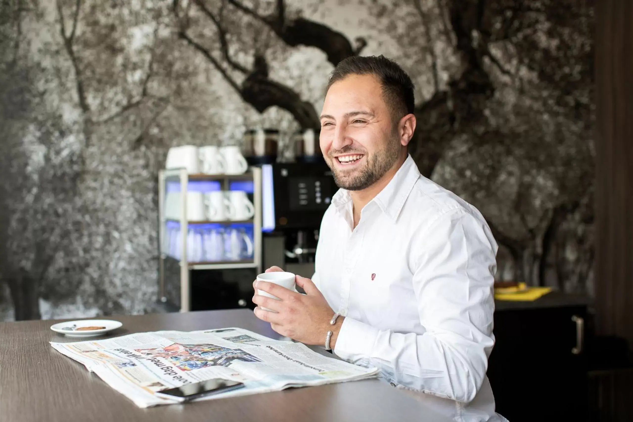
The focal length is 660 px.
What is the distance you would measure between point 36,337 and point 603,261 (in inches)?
175

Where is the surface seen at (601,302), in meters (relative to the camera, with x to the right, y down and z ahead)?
(2.17, 0.70, 5.00)

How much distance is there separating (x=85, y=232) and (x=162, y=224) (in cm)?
46

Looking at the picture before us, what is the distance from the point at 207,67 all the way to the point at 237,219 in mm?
1142

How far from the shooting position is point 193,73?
4211 mm

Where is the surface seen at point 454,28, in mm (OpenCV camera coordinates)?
(1018, -1348, 4840)

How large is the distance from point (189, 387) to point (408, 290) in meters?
0.66

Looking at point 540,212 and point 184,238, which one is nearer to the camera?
point 184,238

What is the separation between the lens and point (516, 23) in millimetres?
4984

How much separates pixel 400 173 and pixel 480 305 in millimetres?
465

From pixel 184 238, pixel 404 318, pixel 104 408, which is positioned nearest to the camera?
pixel 104 408

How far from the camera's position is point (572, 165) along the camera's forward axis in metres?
5.11

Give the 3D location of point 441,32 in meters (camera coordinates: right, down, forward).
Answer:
(0.92, -1.31, 4.80)

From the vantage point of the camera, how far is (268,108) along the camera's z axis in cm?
441

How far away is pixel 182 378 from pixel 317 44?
364cm

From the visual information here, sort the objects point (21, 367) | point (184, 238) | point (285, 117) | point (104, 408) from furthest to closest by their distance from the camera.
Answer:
point (285, 117) > point (184, 238) > point (21, 367) > point (104, 408)

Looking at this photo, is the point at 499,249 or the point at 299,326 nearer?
the point at 299,326

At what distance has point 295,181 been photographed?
3.89 metres

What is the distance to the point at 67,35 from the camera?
3.95 metres

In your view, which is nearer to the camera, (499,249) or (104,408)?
(104,408)

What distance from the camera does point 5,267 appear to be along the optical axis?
3.90m

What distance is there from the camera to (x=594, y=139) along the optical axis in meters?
5.10

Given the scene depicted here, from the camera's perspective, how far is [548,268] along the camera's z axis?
505cm
